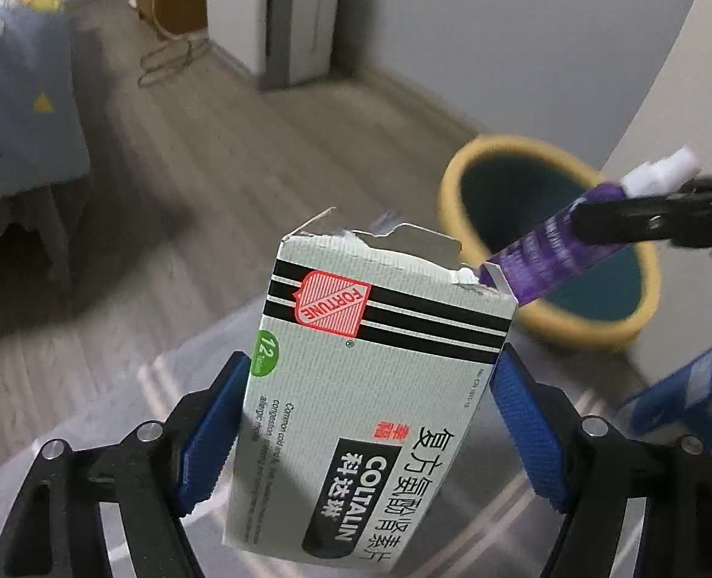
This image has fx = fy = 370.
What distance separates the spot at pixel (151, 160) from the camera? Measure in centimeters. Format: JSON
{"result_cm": 66.5}

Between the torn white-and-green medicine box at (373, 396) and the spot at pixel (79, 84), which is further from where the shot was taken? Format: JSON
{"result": "spot at pixel (79, 84)"}

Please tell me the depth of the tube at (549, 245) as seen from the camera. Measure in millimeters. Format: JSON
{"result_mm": 154}

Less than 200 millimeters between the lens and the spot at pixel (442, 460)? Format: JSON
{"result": true}

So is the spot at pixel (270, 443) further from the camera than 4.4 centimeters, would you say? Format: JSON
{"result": true}

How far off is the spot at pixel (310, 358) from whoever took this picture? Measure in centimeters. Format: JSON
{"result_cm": 8.9}

